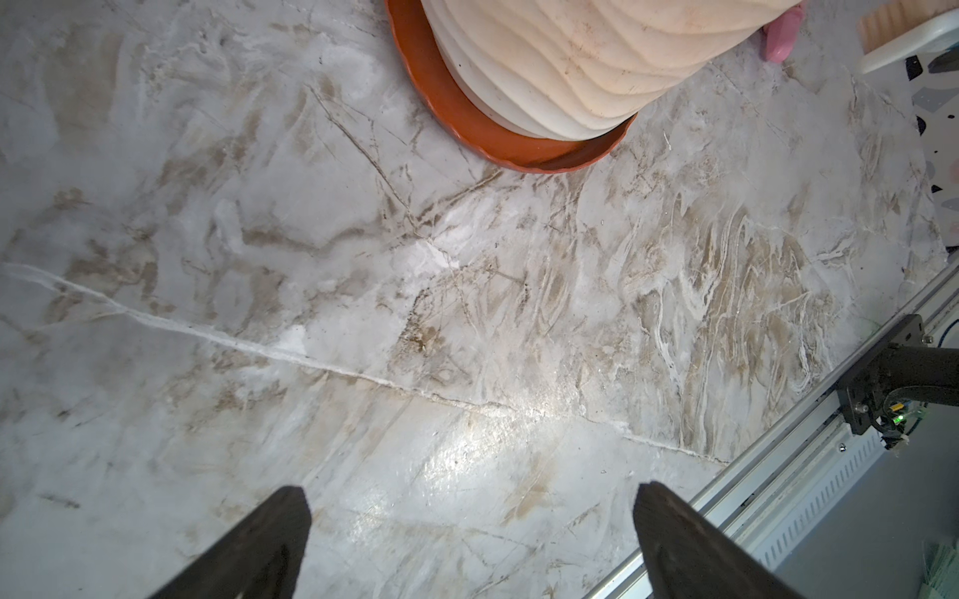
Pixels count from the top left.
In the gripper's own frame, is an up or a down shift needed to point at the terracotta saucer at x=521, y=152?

It's up in the gripper's frame.

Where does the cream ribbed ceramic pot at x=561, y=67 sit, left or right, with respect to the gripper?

I'm going with right.

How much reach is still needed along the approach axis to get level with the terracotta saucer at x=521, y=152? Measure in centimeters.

Approximately 20.2 cm.

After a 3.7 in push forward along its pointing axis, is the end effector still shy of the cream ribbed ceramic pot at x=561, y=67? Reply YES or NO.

YES

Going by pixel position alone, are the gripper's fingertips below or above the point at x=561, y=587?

The gripper's fingertips appear above the point at x=561, y=587 in the camera image.

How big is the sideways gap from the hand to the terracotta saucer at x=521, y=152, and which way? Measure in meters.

0.035 m to the right, more or less.

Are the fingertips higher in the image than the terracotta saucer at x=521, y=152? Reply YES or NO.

NO.

